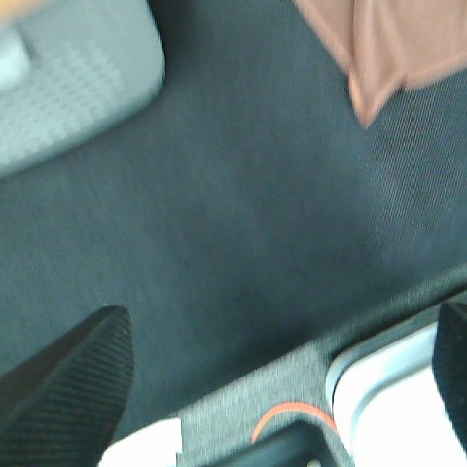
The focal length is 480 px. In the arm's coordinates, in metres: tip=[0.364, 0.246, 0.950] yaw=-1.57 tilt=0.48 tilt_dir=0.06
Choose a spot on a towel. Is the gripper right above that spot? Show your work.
Towel: pixel (381, 50)
Where the gripper would land: (283, 291)
Gap right in the image ≈ 0.072 m
Gap up in the image ≈ 0.182 m
Image right, in the arm's axes = (cos(yaw), sin(yaw)) = (cos(-1.57), sin(-1.57)) = (0.001, -1.000)
Image up, in the arm's axes = (-sin(yaw), cos(yaw)) = (1.000, 0.001)
Move = gap right · image right + gap up · image up = 0.072 · (0.001, -1.000) + 0.182 · (1.000, 0.001) = (0.182, -0.072) m
Goal = tip + move = (0.364, 0.246) + (0.182, -0.072) = (0.546, 0.174) m
Distance to move = √(0.182² + (-0.072)²) = 0.196 m
Lined up (within 0.02 m)? 0.196 ≥ 0.02, so no
